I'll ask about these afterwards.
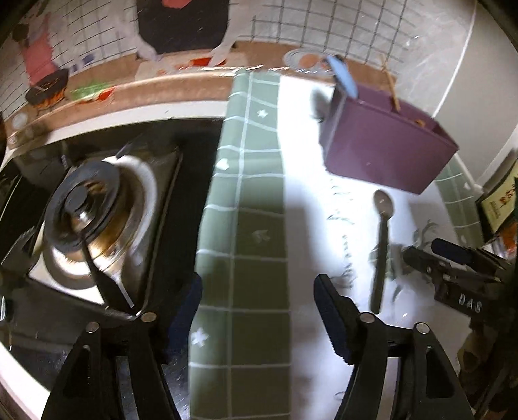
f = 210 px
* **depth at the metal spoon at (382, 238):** 8.0 inches
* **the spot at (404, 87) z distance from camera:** 11.3 inches
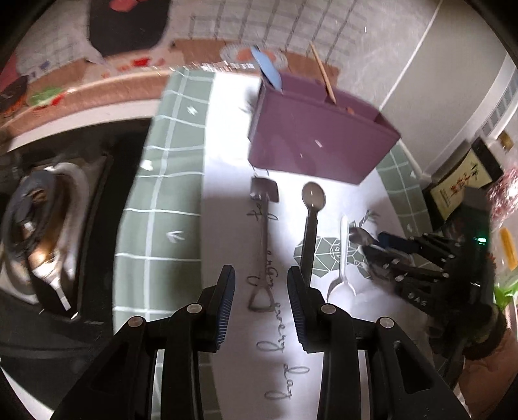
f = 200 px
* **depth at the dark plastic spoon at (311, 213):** 9.0 inches
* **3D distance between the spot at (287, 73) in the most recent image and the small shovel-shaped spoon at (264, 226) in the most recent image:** 7.6 inches
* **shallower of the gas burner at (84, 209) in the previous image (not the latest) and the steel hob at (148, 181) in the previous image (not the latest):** the gas burner
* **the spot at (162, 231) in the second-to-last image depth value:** 7.1 inches
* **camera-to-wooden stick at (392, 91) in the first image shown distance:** 7.9 inches
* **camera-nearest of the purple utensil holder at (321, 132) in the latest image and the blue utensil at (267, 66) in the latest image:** the blue utensil
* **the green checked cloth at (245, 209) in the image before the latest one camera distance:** 8.0 inches
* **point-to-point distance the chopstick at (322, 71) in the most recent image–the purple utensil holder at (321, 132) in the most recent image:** 3.6 inches
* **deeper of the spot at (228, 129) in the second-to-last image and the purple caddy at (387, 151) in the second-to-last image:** the spot at (228, 129) in the second-to-last image
